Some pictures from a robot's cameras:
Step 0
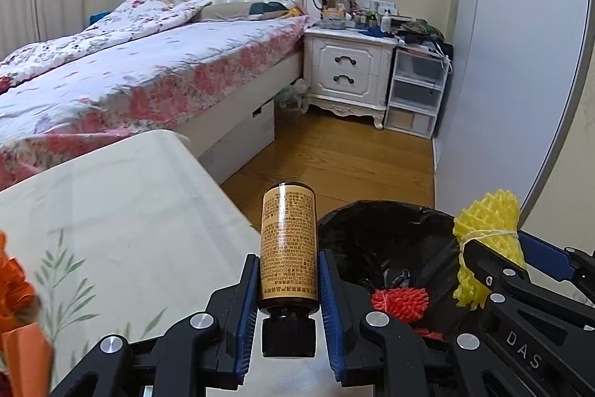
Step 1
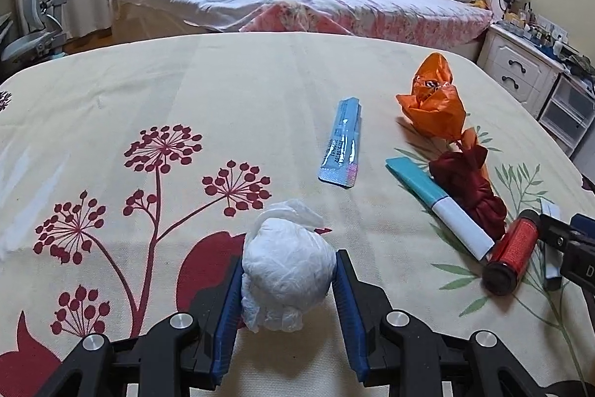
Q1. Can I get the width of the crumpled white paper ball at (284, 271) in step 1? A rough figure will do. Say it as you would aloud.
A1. three centimetres

